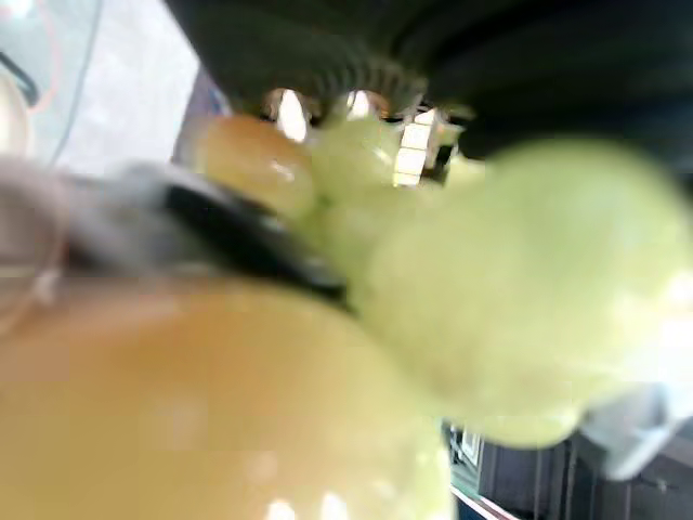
I need the actual distance from the surface at (508, 354) to the surface at (310, 319), not the on-screen one. (Unit: cm) That's roughly 3.6 centimetres.
From where this photo was taken, how far away is the surface at (310, 319), in cm? Depth: 6.2 centimetres.
If you stretched a string from the surface at (185, 189) straight to the surface at (442, 326), how long would it be, in cm? Straight line: 5.6 centimetres.
Camera-to-surface at (331, 287) range, in cm? Around 6.8 centimetres.
Is the surface at (370, 400) less than 14 centimetres out from the lens? yes
How far from the camera would you say the surface at (352, 342) is, in cm? It's about 6.3 centimetres away.
the depth at the surface at (185, 189), in cm? Estimated at 6.7 centimetres.
